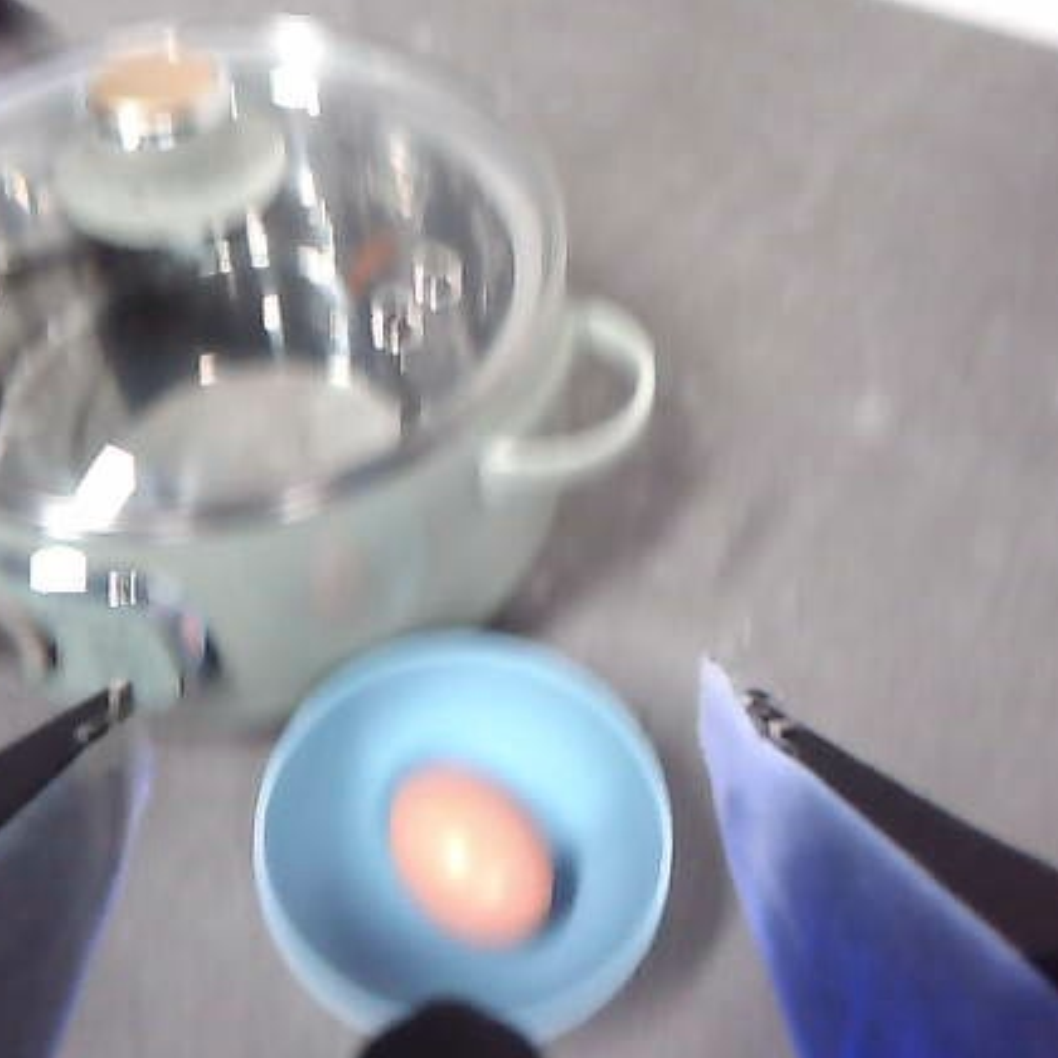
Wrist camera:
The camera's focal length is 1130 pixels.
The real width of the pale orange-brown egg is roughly 6 centimetres.
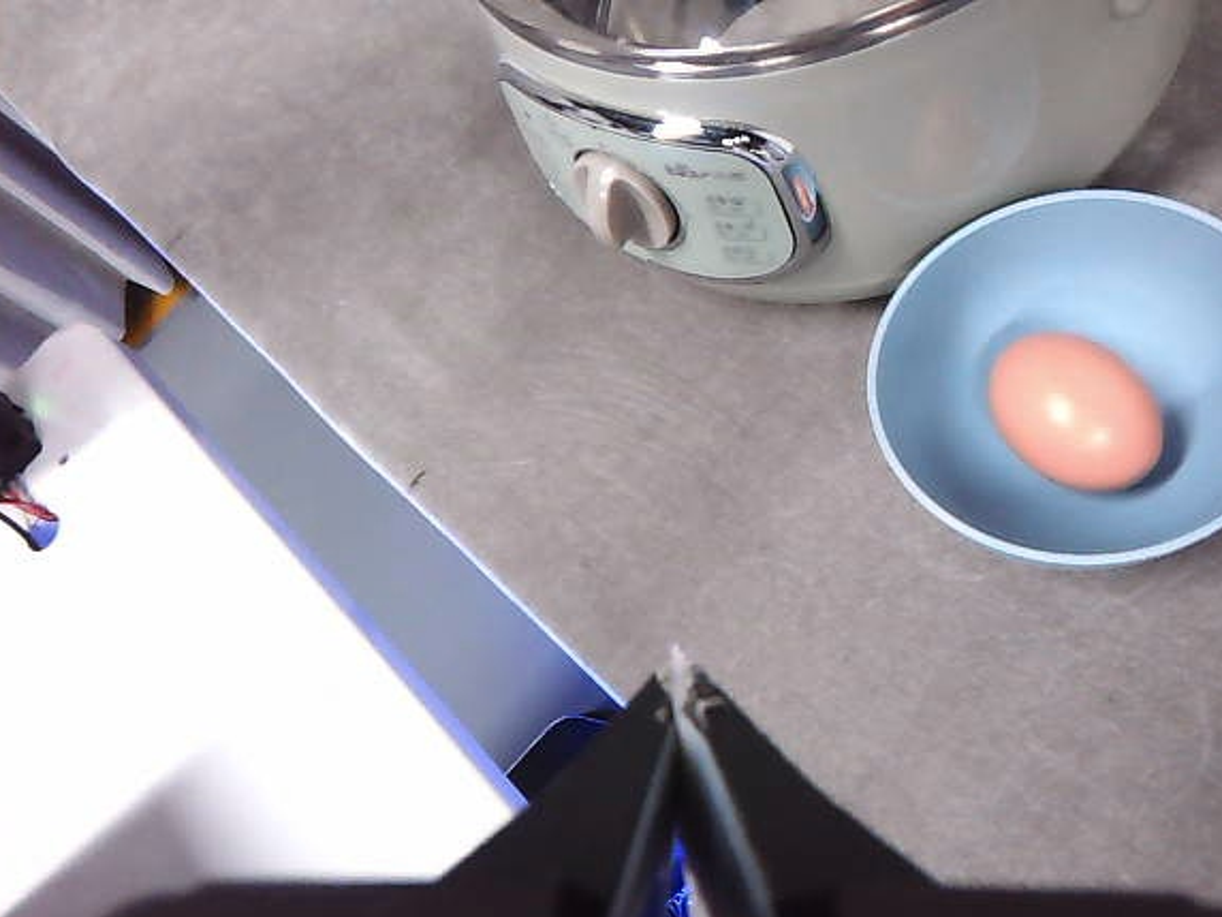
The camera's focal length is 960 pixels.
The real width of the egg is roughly 6 centimetres.
